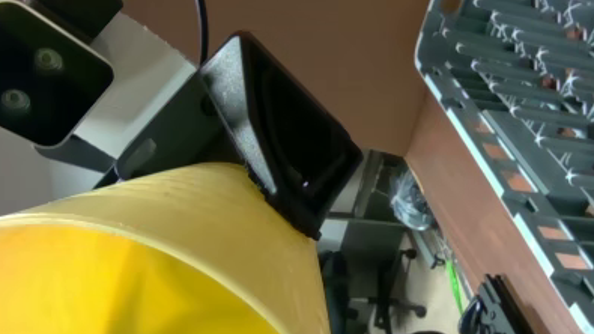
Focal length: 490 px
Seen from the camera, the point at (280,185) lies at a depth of 131 mm.
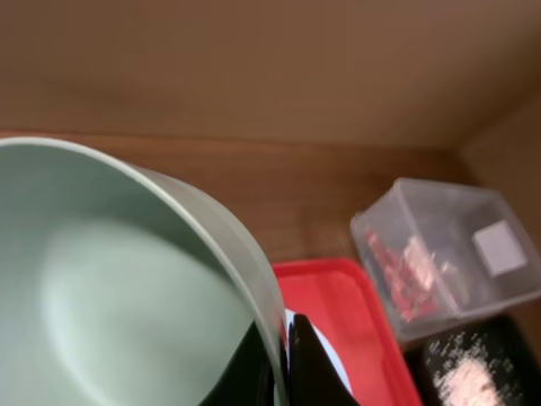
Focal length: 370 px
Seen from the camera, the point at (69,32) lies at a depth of 291 mm.
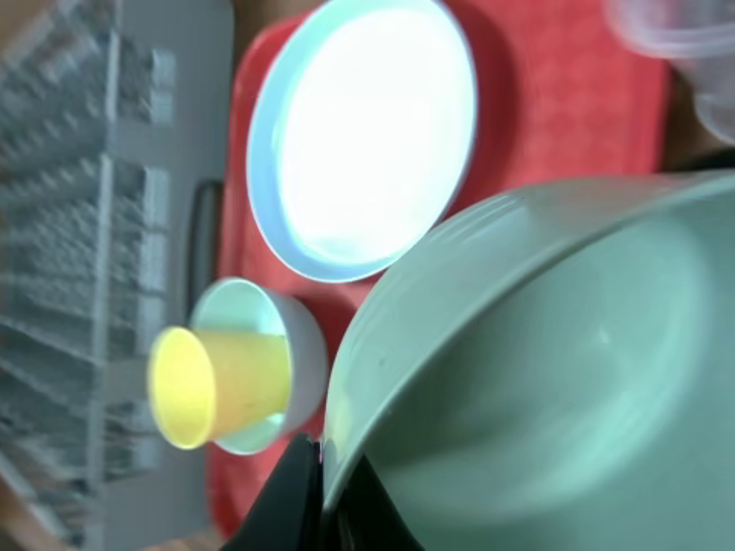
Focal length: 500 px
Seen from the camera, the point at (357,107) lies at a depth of 325 mm.
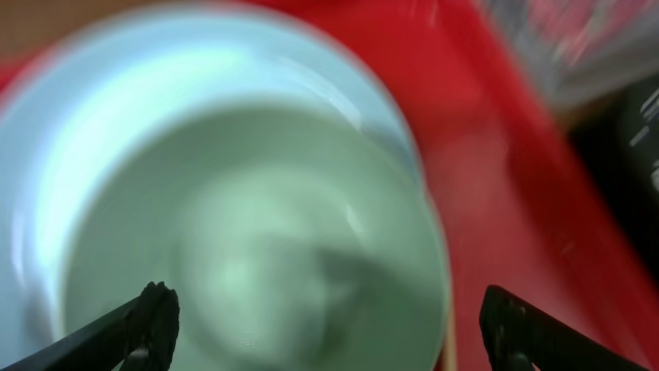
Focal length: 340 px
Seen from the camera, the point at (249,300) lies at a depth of 147 mm.
